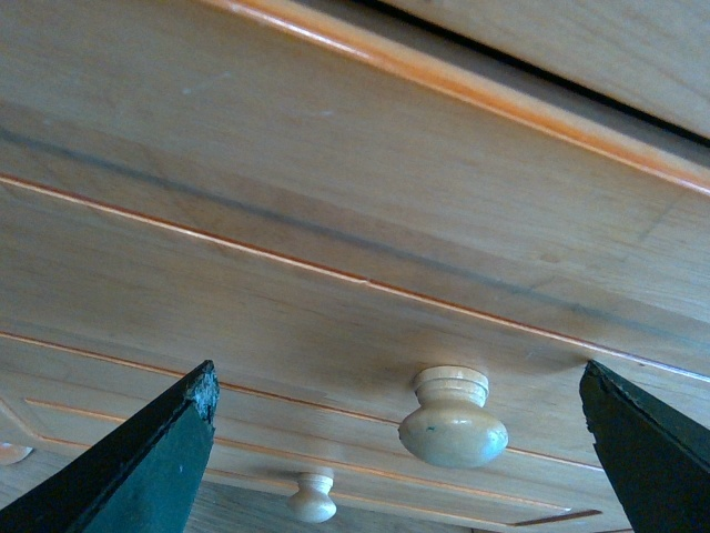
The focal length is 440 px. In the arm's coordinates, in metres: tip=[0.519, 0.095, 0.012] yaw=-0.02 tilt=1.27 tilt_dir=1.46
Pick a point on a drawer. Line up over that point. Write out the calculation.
Drawer: at (279, 334)
Spot straight below the gripper: (390, 371)
Error right in the image ≈ -0.026 m
Error up in the image ≈ 0.006 m
Image right, in the arm's axes = (cos(yaw), sin(yaw)) = (cos(-0.02), sin(-0.02)) = (1.000, -0.020)
Image up, in the arm's axes = (-sin(yaw), cos(yaw)) = (0.020, 1.000)
Move = error right × image right + error up × image up = -0.026 × (1.000, -0.020) + 0.006 × (0.020, 1.000) = (-0.026, 0.007) m
New position = tip + move = (0.519, 0.095) + (-0.026, 0.007) = (0.493, 0.102) m
Length of the move = √((-0.026)² + 0.007²) = 0.027 m
Lined up to begin with (within 0.02 m)? 0.027 ≥ 0.02, so no
